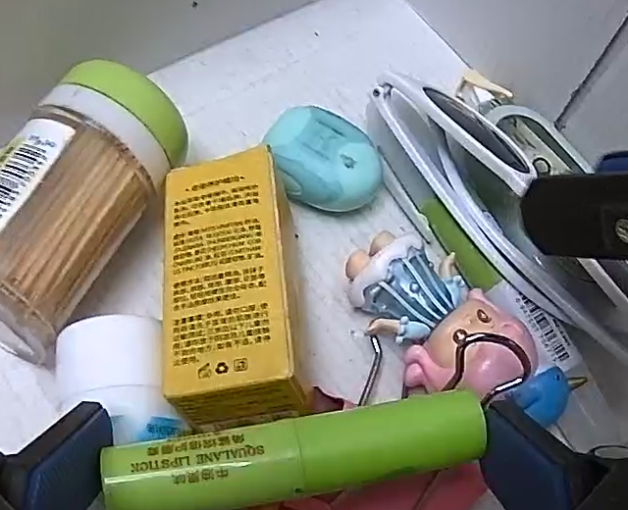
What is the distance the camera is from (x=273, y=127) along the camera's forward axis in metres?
0.231

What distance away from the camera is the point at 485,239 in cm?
22.3

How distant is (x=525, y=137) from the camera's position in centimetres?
25.3

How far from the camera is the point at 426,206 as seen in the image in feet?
0.768

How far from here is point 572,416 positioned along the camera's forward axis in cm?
22.5

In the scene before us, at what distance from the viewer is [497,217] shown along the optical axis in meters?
0.227

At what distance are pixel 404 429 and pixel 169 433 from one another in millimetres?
62

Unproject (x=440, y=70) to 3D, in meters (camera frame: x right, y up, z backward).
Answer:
(0.049, 0.072, -0.279)

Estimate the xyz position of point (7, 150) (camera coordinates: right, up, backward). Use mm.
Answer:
(-83, 28, -186)

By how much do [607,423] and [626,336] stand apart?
3.7 centimetres

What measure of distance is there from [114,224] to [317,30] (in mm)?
128

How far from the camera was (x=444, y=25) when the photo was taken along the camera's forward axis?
11.08 inches

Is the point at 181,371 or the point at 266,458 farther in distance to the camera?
the point at 181,371

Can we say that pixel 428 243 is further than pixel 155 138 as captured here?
Yes

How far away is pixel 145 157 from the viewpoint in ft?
0.638

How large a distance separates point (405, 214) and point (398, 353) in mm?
50

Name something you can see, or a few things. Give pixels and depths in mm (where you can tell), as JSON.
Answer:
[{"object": "white tube", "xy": [119, 361], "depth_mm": 174}, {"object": "clear toothpick jar", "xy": [55, 214]}, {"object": "green lipstick tube", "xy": [295, 454], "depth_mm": 137}, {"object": "yellow carton", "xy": [222, 282], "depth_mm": 181}, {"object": "teal oval case", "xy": [327, 160], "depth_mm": 225}, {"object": "small pink-and-blue figurine", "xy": [428, 312], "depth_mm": 209}]

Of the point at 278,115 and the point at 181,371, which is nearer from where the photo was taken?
the point at 181,371
